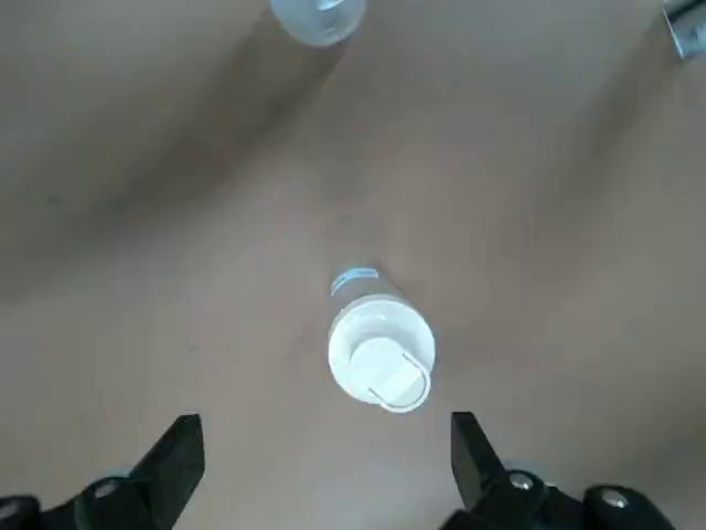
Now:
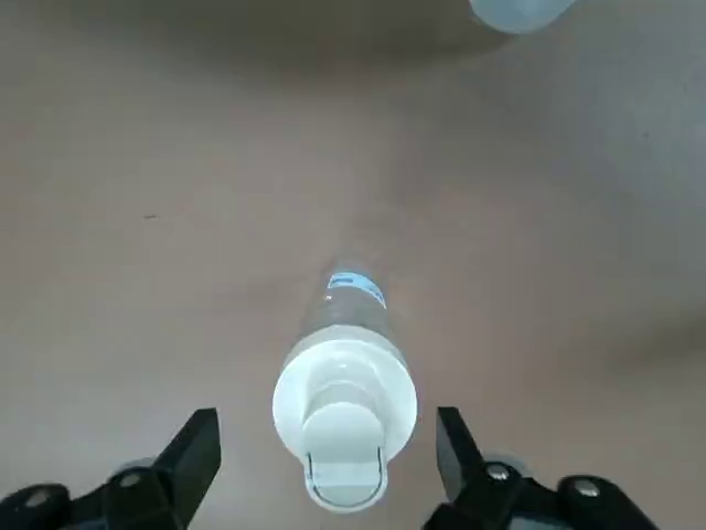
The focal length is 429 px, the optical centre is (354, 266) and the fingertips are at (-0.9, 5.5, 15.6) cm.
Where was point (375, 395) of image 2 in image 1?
[391, 330]
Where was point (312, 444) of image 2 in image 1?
[368, 379]
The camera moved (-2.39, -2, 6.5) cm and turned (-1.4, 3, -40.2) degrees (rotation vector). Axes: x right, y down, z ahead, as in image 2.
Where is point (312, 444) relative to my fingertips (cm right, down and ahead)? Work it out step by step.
Same point in image 1: (368, 379)
Lens distortion: small
Without the rotation = (368, 379) rotated by (1.4, -3, 40.2) degrees = (275, 344)
Shift in y = 344 − 444 = -100 px
Pixels from centre = 344 − 266 = 78 px
Depth = (focal length × move down − pixels from centre × move ahead) ÷ shift = (429 × (-2) − 78 × 6.5) ÷ (-100) = (-858 − 507) ÷ (-100) = -1365 ÷ (-100) = 13.7 cm
Right of the camera = (x − centre x) × depth ÷ focal length = (312 − 354) × 13.7 ÷ 429 = -1.3 cm
Down from the camera = (y − centre y) × depth ÷ focal length = (444 − 266) × 13.7 ÷ 429 = 5.7 cm
Offset = (right, down, depth) − fingertips = (-1.3, 5.7, 13.7) − (-0.9, 5.5, 15.6) = (-0.4, 0.2, -1.9) cm
Would closing now pinch that exact spot? yes
